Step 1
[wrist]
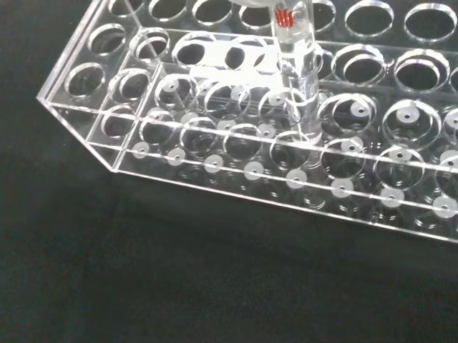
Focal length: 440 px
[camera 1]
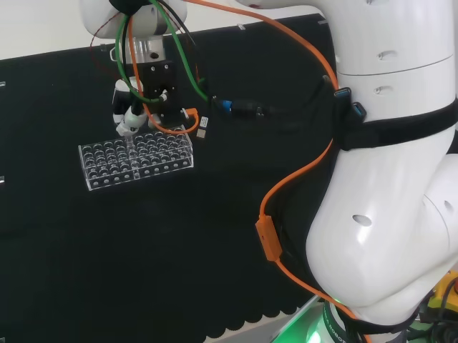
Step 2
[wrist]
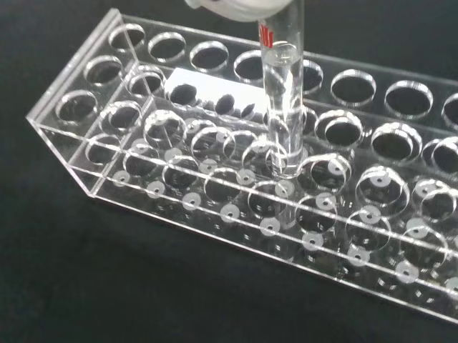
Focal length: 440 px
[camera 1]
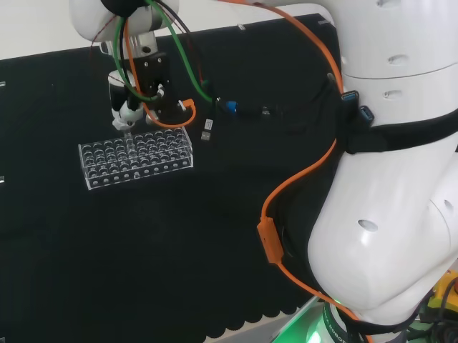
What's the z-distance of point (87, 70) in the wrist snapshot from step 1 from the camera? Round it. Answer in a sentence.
Relative to the camera, point (87, 70) in the wrist snapshot from step 1 sits at a depth of 21 cm.

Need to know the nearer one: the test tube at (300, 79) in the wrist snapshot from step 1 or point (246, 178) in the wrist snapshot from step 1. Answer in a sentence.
Looking at the test tube at (300, 79) in the wrist snapshot from step 1 and point (246, 178) in the wrist snapshot from step 1, the camera sits closer to the test tube at (300, 79) in the wrist snapshot from step 1.

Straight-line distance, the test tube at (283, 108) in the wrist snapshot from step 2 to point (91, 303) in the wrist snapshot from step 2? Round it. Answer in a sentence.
The actual distance between the test tube at (283, 108) in the wrist snapshot from step 2 and point (91, 303) in the wrist snapshot from step 2 is close to 14 cm.

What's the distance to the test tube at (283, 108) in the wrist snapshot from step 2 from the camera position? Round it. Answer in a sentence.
The test tube at (283, 108) in the wrist snapshot from step 2 lies at roughly 18 cm from the camera.

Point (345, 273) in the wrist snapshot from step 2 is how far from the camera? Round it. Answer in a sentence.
From the lens, point (345, 273) in the wrist snapshot from step 2 is about 22 cm away.

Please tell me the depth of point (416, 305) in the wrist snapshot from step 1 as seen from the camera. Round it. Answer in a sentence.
Point (416, 305) in the wrist snapshot from step 1 appears at a camera distance of 19 cm.

